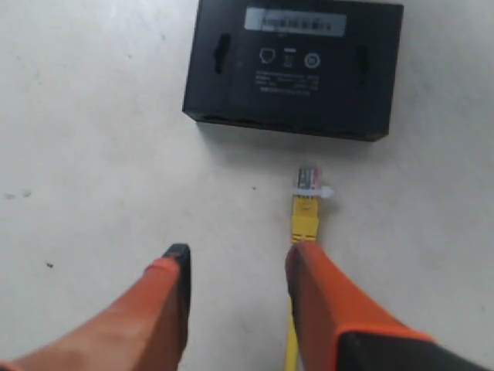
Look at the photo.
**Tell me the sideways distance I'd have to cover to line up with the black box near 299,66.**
Right: 0.022 m

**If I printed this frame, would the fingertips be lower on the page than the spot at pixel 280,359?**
No

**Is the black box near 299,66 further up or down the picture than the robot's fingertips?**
Up

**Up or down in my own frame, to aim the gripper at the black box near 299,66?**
Up

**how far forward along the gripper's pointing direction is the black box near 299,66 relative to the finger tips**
0.055 m

